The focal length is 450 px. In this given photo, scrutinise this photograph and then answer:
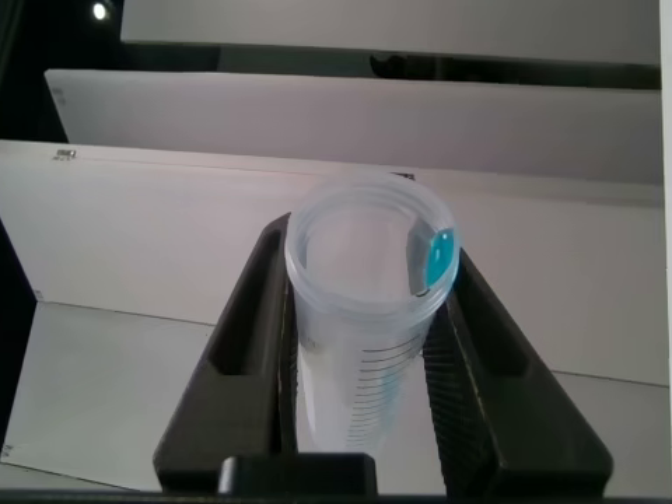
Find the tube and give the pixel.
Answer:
(360,322)

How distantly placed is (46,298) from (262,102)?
772mm

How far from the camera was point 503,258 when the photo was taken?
845 mm

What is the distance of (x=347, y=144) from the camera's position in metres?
1.035

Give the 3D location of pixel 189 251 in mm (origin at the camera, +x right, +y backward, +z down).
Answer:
(-319, -969, -2)

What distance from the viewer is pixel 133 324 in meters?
1.124

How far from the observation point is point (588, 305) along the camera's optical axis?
2.850ft

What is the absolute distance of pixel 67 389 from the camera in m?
1.108

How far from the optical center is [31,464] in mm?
1078

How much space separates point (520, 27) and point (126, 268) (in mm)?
1248

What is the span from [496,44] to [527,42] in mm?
84

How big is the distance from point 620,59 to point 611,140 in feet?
1.667

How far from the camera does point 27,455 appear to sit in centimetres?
108.5

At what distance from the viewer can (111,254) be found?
3.340 ft

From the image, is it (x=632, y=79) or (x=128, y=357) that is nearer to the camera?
(x=128, y=357)

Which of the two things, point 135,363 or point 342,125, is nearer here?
point 342,125

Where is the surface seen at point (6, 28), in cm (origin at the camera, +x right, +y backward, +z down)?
(-155.3, -202.2, -105.2)

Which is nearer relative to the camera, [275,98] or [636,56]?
[275,98]
